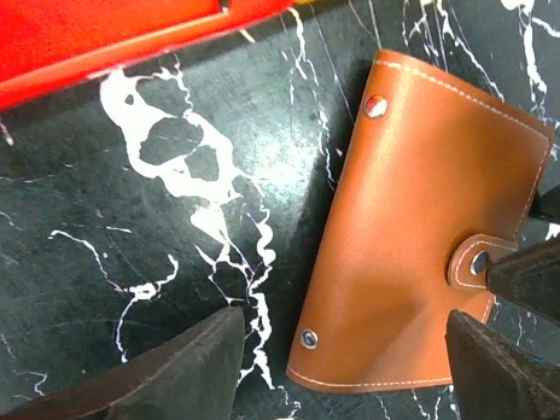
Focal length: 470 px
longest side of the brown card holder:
10.4 centimeters
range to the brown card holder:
14.8 centimeters
